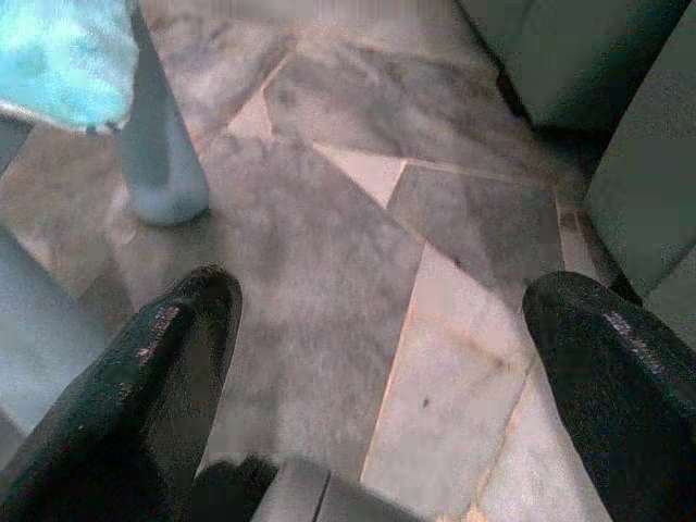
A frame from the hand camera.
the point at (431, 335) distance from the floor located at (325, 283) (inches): 5.6
